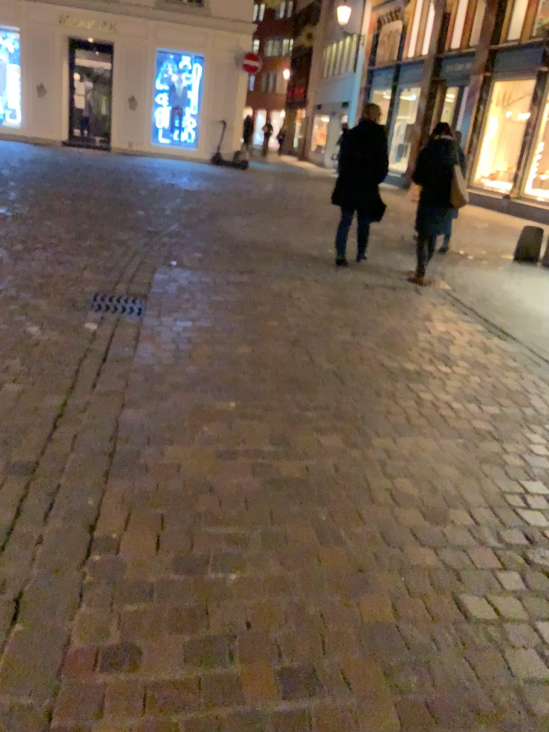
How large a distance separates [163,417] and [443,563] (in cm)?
140

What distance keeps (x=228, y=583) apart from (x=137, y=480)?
0.65 metres

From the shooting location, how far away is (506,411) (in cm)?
334

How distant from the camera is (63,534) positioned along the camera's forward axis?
2.00 m

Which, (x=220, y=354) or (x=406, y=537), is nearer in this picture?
(x=406, y=537)

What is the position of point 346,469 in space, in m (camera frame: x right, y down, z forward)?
(0.30, 0.46, 2.56)

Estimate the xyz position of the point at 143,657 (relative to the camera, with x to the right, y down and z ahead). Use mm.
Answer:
(-337, 774, 1579)

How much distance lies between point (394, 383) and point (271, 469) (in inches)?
49.9

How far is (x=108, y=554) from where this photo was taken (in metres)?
1.93

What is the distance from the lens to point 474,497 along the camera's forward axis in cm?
246

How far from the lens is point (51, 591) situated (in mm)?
1761

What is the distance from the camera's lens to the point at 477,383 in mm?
3701

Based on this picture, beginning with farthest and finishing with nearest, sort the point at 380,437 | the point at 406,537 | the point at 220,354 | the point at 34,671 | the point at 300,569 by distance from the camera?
the point at 220,354
the point at 380,437
the point at 406,537
the point at 300,569
the point at 34,671

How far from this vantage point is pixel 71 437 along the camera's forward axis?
2.58 meters

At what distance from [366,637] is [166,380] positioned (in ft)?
6.08

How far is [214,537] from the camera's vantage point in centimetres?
205

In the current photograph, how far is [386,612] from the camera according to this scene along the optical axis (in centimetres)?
179

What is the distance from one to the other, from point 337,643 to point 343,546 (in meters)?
0.43

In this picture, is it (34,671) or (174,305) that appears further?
(174,305)

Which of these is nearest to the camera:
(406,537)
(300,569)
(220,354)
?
(300,569)

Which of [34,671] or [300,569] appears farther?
[300,569]

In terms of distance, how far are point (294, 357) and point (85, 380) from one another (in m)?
1.24

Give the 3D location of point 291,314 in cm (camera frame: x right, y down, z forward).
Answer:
(13, -32, 452)
